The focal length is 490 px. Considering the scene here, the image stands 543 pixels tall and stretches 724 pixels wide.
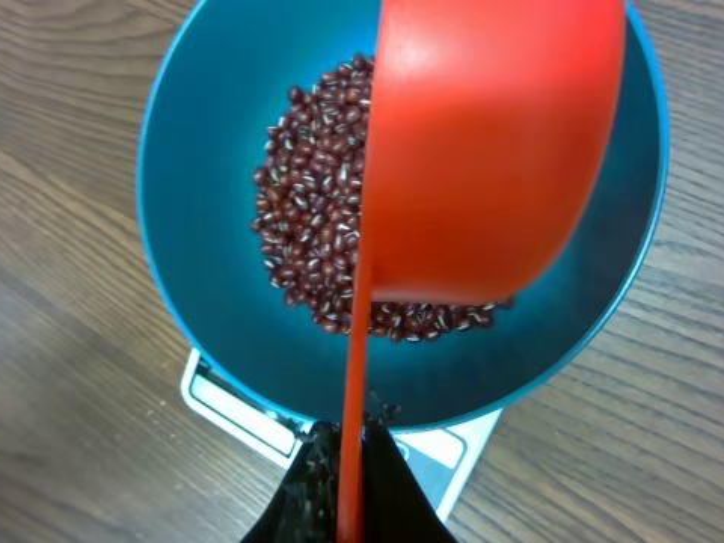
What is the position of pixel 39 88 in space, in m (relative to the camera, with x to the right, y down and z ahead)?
(-0.215, -0.122, 0.322)

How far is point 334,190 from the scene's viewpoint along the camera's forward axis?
0.200 meters

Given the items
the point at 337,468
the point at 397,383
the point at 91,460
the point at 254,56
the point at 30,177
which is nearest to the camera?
the point at 337,468

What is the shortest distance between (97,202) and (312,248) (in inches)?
7.15

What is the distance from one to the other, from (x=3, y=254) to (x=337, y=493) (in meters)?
0.355

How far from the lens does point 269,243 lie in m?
0.207

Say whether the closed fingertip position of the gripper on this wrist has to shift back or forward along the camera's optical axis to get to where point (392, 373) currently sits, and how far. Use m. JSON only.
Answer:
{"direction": "forward", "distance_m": 0.084}

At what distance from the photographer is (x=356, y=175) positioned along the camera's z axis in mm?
196

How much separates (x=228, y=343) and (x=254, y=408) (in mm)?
92

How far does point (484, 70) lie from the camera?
8.8cm

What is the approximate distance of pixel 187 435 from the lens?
280 millimetres

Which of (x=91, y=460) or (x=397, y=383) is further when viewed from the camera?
(x=91, y=460)

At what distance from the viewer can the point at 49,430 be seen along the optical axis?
0.309 metres

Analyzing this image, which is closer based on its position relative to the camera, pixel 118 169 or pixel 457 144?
pixel 457 144

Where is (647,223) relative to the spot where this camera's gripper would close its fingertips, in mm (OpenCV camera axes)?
(73, -47, 29)

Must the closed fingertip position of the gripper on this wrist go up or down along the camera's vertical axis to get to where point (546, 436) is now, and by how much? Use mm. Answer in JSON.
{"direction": "down", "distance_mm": 42}

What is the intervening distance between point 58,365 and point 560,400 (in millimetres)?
297

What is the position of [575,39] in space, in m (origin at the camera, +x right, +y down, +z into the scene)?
(0.039, -0.042, 0.089)

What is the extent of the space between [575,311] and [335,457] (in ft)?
0.327

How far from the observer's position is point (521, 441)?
22.9 centimetres

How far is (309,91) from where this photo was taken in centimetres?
21.4

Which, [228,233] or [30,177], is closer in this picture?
[228,233]

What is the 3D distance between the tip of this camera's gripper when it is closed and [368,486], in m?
0.026

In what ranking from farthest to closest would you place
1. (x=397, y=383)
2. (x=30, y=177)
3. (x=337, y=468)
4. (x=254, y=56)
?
1. (x=30, y=177)
2. (x=254, y=56)
3. (x=397, y=383)
4. (x=337, y=468)

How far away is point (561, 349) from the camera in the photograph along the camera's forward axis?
13.6 centimetres

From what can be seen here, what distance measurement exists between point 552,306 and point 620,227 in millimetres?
38

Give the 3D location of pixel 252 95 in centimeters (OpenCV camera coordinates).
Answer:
(-4.6, -7.3, 20.3)
